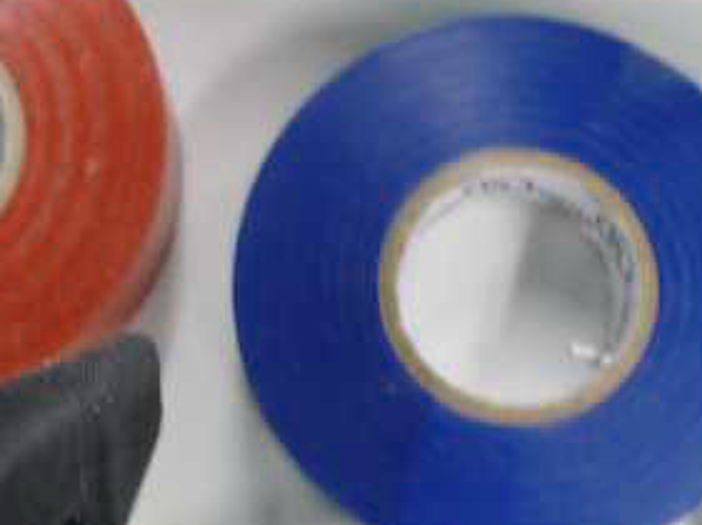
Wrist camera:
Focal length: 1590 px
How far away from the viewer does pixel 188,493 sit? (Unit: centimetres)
22.1

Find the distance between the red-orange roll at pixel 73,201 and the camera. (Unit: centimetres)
20.4

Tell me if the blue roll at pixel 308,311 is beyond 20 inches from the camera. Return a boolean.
false

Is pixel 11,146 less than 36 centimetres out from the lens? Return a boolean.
true

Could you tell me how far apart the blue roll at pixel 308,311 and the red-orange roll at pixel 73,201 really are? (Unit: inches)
1.3

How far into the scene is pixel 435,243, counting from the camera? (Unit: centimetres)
22.9

